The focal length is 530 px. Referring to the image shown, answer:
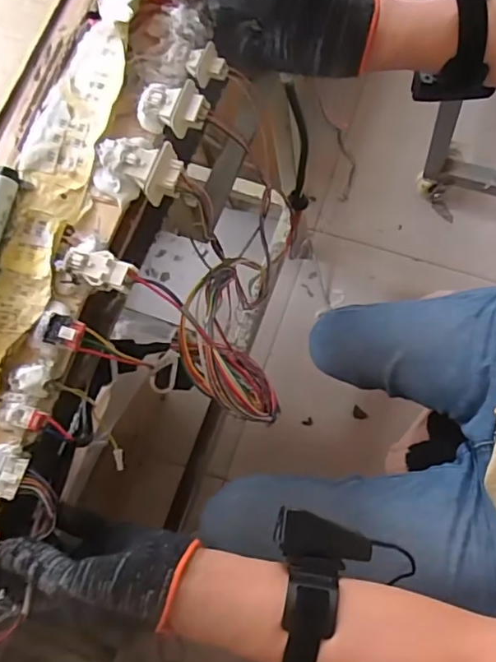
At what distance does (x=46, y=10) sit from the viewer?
47.2 centimetres

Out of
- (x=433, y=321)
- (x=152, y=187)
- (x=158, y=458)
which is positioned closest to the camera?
(x=152, y=187)

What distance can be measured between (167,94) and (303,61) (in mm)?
110

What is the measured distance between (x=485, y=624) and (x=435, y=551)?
6.92 inches

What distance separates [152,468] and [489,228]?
0.909m

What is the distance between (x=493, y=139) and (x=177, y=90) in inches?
34.48

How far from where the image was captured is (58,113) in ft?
1.441

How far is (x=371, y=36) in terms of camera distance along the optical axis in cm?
40.3

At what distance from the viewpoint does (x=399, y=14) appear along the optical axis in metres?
0.409

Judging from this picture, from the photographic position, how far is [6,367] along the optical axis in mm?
393

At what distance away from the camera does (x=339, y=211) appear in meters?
1.225

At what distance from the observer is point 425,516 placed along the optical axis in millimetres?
520

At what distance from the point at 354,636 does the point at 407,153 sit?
105.9 centimetres

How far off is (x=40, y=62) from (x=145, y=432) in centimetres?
74.9

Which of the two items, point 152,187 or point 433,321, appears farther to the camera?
point 433,321

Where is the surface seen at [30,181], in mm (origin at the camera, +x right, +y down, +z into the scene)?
(-153, -109, 429)

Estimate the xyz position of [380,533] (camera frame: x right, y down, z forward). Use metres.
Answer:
(0.142, 0.211, 0.517)

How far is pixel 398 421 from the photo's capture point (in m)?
1.109

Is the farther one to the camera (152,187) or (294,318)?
(294,318)

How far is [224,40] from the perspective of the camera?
459 millimetres

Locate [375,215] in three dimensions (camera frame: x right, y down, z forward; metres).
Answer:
(0.314, -0.267, 1.209)

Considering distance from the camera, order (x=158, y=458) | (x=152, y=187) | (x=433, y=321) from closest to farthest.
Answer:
(x=152, y=187), (x=433, y=321), (x=158, y=458)
